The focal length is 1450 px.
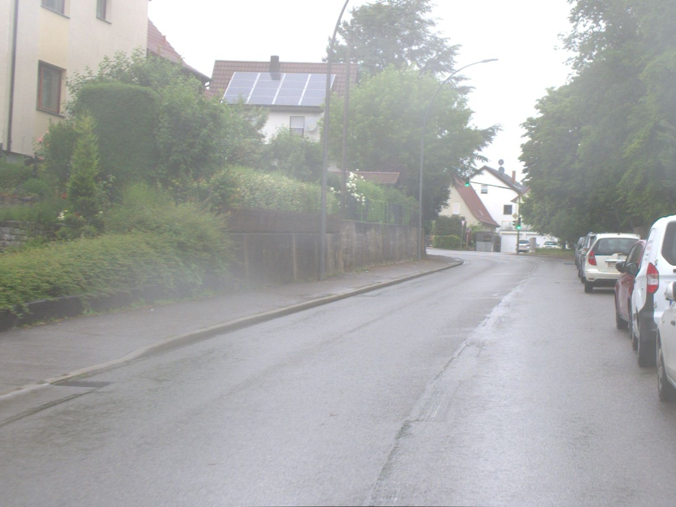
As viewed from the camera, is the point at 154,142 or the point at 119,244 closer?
the point at 119,244

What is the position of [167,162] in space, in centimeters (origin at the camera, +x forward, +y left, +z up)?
(3195, 376, 199)

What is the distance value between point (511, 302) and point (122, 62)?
667 inches

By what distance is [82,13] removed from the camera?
4168cm

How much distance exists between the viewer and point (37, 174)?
3241cm

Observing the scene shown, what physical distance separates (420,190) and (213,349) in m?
53.9

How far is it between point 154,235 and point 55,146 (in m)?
8.22

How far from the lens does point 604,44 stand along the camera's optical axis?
79.6 meters

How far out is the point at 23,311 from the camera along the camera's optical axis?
18730 mm

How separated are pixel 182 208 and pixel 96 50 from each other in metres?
14.0

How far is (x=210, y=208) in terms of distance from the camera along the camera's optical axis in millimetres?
30774

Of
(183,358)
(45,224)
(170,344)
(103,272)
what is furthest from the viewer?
(45,224)

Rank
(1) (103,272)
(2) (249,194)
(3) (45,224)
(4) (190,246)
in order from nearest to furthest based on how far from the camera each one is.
(1) (103,272), (3) (45,224), (4) (190,246), (2) (249,194)

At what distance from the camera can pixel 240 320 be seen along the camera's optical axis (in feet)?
77.5

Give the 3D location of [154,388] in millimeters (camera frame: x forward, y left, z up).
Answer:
(14242, 1801, -1318)

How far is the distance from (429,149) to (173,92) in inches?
1523

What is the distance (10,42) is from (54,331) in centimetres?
2084

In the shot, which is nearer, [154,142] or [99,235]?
[99,235]

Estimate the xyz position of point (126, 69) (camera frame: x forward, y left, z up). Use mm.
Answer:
(38901, 5669, 4890)

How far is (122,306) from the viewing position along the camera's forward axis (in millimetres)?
23026

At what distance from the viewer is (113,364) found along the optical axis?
16.3m

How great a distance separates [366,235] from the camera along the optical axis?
50293mm

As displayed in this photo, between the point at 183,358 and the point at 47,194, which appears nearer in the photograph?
the point at 183,358
